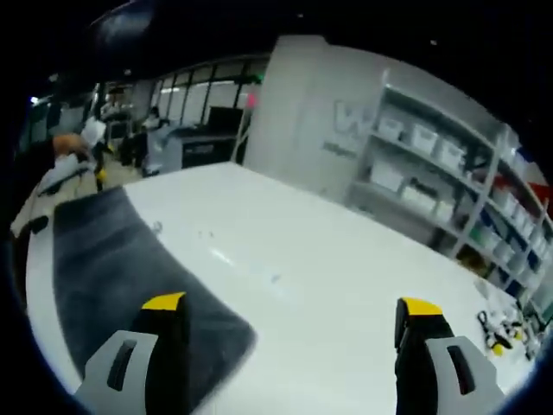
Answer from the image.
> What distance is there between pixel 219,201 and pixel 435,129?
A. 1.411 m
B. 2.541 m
B
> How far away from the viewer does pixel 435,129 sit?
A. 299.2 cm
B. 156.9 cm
B
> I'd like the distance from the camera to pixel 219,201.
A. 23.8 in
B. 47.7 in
A
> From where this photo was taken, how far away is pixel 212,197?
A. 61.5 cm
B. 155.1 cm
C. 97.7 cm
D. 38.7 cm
A
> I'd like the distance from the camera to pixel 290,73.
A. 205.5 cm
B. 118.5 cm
A
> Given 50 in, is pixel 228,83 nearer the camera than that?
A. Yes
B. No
B
